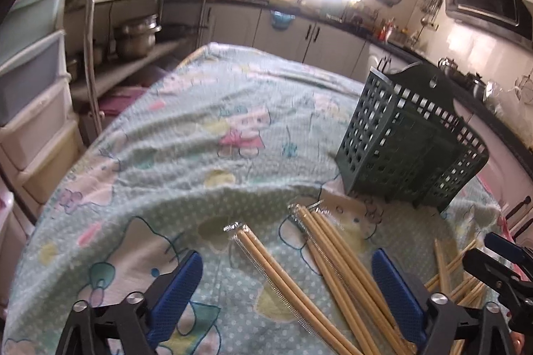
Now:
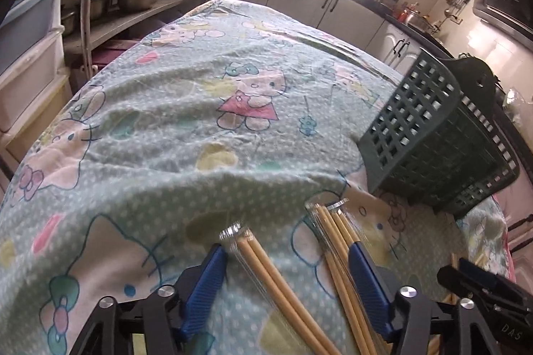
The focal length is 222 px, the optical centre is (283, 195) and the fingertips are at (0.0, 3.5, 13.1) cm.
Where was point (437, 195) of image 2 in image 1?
[411, 189]
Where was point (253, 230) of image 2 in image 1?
[250, 226]
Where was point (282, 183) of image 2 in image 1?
[268, 192]
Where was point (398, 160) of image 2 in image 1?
[361, 163]
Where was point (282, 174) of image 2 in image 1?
[267, 186]
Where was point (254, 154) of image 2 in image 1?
[247, 174]
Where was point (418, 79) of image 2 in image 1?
[369, 95]
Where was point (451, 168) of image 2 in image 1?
[414, 162]
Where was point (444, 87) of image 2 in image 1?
[386, 95]
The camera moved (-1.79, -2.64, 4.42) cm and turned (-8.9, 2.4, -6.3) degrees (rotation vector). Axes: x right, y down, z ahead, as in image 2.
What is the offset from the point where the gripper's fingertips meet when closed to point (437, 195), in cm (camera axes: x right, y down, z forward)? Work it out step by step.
Match in image 1: (411, 189)
Lens distortion: too large to triangulate
Depth ≈ 19.8 cm
Right of the camera ≈ 16.7 cm
Down from the camera ≈ 0.0 cm
From the fingertips = (right, down, depth) − fingertips = (16.7, 0.0, 19.8) − (0.0, 3.5, 13.1) = (16.7, -3.5, 6.7) cm
Between the fingers? no
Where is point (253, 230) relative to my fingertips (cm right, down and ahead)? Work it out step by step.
Match in image 1: (250, 226)
Lens distortion: small
With the camera's turn undone = (250, 226) rotated by (8.9, -2.4, 6.3) degrees = (239, 187)
Disparity in y = 187 − 230 = -43 px
Pixels from centre = 187 − 195 = -8 px
Depth = (focal length × move down − pixels from centre × move ahead) ÷ disparity = (222 × (-2.64) − (-8) × 4.42) ÷ (-43) = (-586.08 − (-35.36)) ÷ (-43) = -550.72 ÷ (-43) = 12.8 cm
Right of the camera = (x − centre x) × depth ÷ focal length = (253 − 283) × 12.8 ÷ 222 = -1.7 cm
Down from the camera = (y − centre y) × depth ÷ focal length = (230 − 195) × 12.8 ÷ 222 = 2.0 cm
From the fingertips = (right, down, depth) − fingertips = (-1.7, 2.0, 12.8) − (0.0, 3.5, 13.1) = (-1.7, -1.5, -0.3) cm
Between the fingers? maybe
